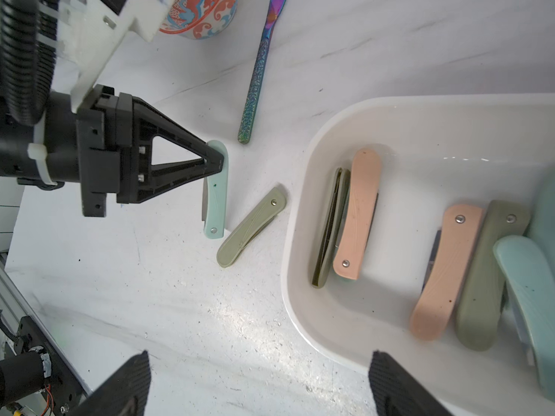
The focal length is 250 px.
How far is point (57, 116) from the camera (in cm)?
16.3
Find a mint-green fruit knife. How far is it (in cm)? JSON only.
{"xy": [215, 195], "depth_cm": 25.2}
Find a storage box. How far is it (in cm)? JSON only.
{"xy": [291, 253], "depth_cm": 18.9}
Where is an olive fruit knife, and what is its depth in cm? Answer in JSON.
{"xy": [253, 228], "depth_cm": 26.2}
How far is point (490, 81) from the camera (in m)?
0.192
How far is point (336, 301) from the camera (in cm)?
23.0
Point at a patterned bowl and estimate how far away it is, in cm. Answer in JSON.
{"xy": [196, 20], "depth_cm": 25.5}
